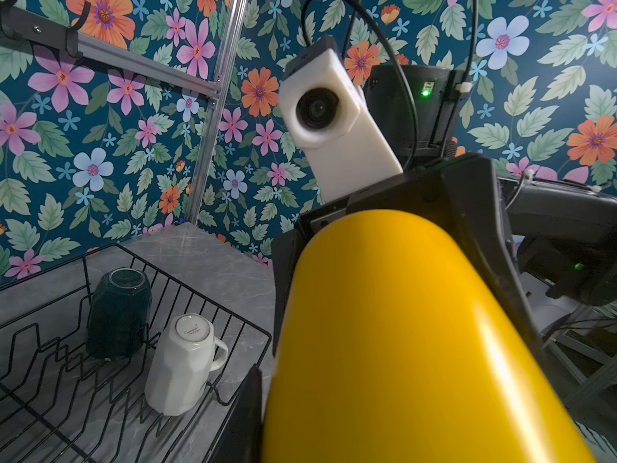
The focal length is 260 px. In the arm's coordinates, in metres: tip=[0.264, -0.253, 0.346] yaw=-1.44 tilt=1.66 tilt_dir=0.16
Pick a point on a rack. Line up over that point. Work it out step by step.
Rack: pixel (19, 399)
Going straight down, the gripper lands: below the image
Gap right in the image ≈ -0.246 m
Gap up in the image ≈ 0.162 m
Image right, in the arm's axes = (cos(yaw), sin(yaw)) = (cos(-1.44), sin(-1.44)) = (0.130, -0.991)
Image up, in the arm's axes = (-sin(yaw), cos(yaw)) = (0.991, 0.130)
Move = gap right × image right + gap up × image up = -0.246 × (0.130, -0.991) + 0.162 × (0.991, 0.130) = (0.129, 0.265) m
Target = tip + move = (0.264, -0.253) + (0.129, 0.265) = (0.393, 0.012) m
Distance to move = √(0.129² + 0.265²) = 0.295 m
Lined up already (within 0.02 m)? 0.295 ≥ 0.02, so no
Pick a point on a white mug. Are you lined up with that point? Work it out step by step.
White mug: pixel (184, 362)
Going straight down, the gripper lands: below the image
Gap right in the image ≈ -0.058 m
Gap up in the image ≈ 0.179 m
Image right, in the arm's axes = (cos(yaw), sin(yaw)) = (cos(-1.44), sin(-1.44)) = (0.130, -0.991)
Image up, in the arm's axes = (-sin(yaw), cos(yaw)) = (0.991, 0.130)
Move = gap right × image right + gap up × image up = -0.058 × (0.130, -0.991) + 0.179 × (0.991, 0.130) = (0.170, 0.081) m
Target = tip + move = (0.264, -0.253) + (0.170, 0.081) = (0.434, -0.172) m
Distance to move = √(0.170² + 0.081²) = 0.188 m
Lined up (within 0.02 m)? 0.188 ≥ 0.02, so no
